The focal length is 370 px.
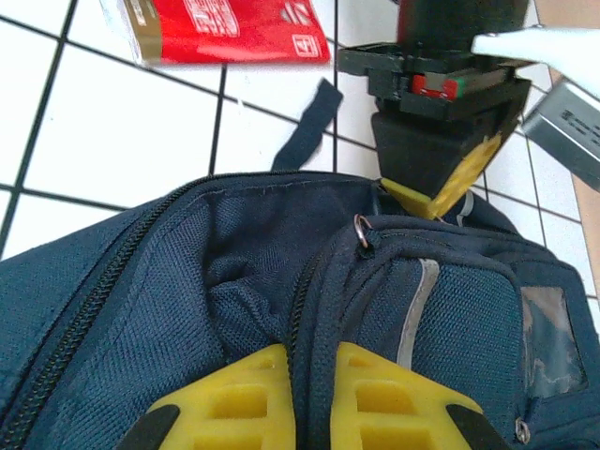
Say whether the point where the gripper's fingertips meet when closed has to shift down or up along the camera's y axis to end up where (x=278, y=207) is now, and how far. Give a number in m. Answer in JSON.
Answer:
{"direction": "up", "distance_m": 0.044}

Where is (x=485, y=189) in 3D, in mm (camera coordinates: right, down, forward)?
(203, -43, 404)

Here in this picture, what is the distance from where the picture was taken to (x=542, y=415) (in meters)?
0.257

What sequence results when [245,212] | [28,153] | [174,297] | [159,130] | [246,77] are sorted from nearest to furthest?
[174,297], [245,212], [28,153], [159,130], [246,77]

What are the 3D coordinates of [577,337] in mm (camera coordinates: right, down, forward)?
(233, 90, 307)

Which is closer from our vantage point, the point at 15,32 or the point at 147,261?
the point at 147,261

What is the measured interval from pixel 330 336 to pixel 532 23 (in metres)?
0.725

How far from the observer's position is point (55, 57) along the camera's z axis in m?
0.219

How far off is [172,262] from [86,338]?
1.11 inches

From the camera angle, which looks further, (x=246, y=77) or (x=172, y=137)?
(x=246, y=77)

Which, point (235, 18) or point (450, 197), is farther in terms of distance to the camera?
point (235, 18)

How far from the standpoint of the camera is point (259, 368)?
0.254ft

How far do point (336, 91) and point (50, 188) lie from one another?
23.3 cm

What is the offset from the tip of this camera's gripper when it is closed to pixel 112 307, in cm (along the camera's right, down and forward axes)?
(-5.1, -1.4, 0.3)

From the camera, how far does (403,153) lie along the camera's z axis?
0.648 feet

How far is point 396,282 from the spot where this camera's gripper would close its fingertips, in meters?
0.054

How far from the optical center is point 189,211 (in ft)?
0.387

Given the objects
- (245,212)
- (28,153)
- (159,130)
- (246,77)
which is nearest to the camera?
(245,212)

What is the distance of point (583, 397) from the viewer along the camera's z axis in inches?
11.31

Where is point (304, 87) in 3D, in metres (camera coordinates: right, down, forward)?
(0.004, -0.119, 0.311)

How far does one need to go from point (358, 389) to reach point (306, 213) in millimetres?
116

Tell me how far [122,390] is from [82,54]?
0.726 ft

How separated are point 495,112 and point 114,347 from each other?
0.614ft

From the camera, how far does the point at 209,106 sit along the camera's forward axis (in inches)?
10.31

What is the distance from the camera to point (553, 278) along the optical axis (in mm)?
309

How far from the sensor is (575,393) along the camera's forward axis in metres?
0.284

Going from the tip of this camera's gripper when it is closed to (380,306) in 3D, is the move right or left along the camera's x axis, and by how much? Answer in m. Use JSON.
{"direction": "right", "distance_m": 0.026}
